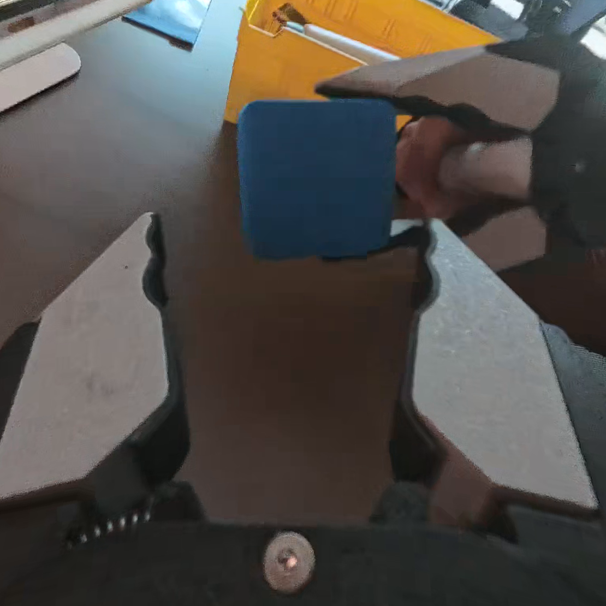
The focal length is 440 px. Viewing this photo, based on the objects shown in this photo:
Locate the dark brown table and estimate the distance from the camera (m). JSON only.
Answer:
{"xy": [24, 269], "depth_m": 0.245}

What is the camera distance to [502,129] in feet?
0.550

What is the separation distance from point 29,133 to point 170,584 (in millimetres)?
336

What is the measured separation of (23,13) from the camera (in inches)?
8.51

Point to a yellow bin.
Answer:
[313, 25]

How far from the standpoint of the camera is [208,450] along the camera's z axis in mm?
236

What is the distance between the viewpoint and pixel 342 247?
0.145 meters

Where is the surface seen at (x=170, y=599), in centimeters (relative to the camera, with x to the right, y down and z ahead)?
(-1.4, 3.1, 5.1)

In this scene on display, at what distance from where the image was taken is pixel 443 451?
6.9cm

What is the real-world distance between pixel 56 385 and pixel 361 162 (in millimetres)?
103

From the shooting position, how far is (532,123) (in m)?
0.169

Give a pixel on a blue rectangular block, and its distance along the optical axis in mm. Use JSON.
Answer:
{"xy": [316, 179], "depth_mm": 135}

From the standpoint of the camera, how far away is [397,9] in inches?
17.76

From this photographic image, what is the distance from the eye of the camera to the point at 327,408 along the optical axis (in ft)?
0.902

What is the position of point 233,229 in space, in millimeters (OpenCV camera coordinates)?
(-52, -57, 319)
